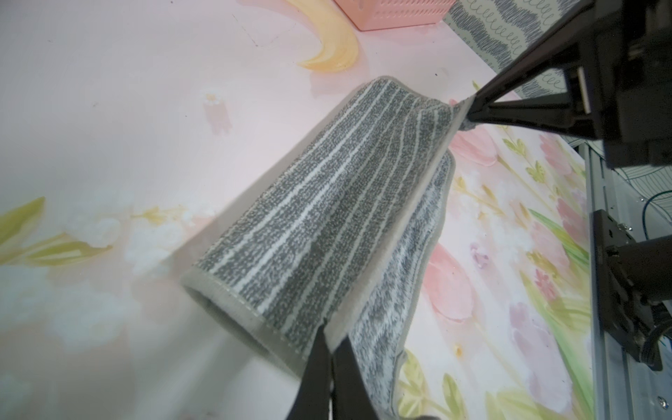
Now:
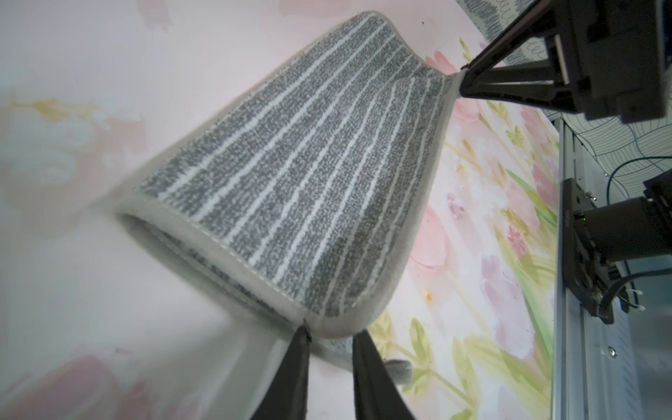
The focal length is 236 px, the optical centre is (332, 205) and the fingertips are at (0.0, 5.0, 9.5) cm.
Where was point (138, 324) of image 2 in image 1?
[219, 389]
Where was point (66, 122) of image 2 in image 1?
[165, 224]
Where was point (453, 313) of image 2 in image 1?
[484, 367]
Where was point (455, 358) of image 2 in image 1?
[489, 413]
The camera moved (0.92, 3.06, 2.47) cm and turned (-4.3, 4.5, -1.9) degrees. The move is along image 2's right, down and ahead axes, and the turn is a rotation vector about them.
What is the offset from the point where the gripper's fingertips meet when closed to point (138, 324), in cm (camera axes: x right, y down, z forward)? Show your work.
In image 1: (219, 389)
Lens distortion: small
Without the rotation = (219, 389) rotated by (4.3, -4.5, 1.9) degrees = (196, 365)
Parallax in x = 196 - 138 = 58 px
Pixels from centre = 196 - 332 = -136 px
Depth = (focal length × move right - pixels from centre × move ahead) / parallax = (236 × 0.92 - (-136) × 2.47) / 58 = (217.12 - (-335.92)) / 58 = 553.04 / 58 = 9.5 cm
Right of the camera ≈ -7.9 cm
Down from the camera ≈ 4.6 cm
From the fingertips = (right, down, depth) - fingertips = (-7.9, 4.6, 9.5) - (0.0, 5.0, 9.5) = (-7.9, -0.4, 0.0) cm
If I closed now, would that point be between the fingertips? no
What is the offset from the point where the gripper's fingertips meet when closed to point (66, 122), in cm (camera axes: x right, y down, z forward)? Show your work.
In image 1: (165, 224)
Lens distortion: small, but non-square pixels can throw off triangulation
Depth ≈ 10.1 cm
Right of the camera ≈ -11.4 cm
Down from the camera ≈ -3.3 cm
From the fingertips = (right, down, depth) - fingertips = (-11.4, -3.3, 10.1) - (0.0, 5.0, 9.5) = (-11.4, -8.3, 0.6) cm
If I closed now, would that point be between the fingertips? no
